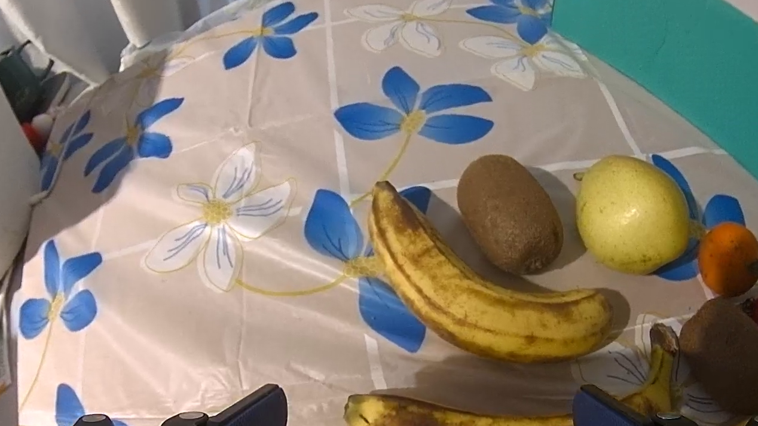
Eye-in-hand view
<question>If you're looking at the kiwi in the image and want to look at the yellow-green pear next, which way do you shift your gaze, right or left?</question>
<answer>Right</answer>
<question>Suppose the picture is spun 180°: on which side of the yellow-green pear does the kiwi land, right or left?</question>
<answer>Right</answer>
